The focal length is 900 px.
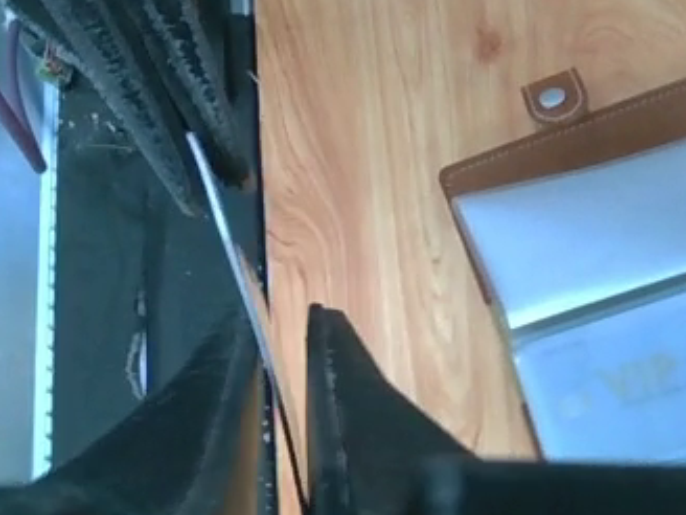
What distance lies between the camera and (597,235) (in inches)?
13.52

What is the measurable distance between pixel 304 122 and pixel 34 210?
16.0cm

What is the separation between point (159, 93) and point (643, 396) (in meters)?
0.265

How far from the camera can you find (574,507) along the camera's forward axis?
3.4cm

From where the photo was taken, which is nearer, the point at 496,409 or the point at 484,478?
the point at 484,478

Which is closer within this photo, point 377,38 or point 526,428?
point 526,428

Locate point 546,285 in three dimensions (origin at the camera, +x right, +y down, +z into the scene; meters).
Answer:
(0.078, 0.011, 0.354)

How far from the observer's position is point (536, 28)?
15.72 inches

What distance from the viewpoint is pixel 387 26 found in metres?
0.427

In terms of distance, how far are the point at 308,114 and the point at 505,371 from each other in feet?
0.506

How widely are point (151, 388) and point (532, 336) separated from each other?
17.9cm

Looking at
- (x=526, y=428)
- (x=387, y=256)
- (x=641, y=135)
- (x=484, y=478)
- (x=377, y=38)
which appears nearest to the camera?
(x=484, y=478)

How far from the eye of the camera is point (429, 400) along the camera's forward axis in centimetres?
38.0

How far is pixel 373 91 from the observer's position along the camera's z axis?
0.422 metres

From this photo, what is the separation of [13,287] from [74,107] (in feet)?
0.338

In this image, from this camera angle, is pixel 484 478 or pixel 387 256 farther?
pixel 387 256

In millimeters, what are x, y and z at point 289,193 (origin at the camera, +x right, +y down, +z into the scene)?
(-26, -31, 426)

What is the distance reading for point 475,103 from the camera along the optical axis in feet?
1.318

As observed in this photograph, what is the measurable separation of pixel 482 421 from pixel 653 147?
12.7 cm

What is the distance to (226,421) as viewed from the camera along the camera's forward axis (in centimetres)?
9.3

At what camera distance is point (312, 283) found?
0.412m

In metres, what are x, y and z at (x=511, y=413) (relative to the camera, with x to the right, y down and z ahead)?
(0.067, 0.062, 0.367)

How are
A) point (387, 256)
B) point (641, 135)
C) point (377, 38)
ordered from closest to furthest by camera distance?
point (641, 135)
point (387, 256)
point (377, 38)
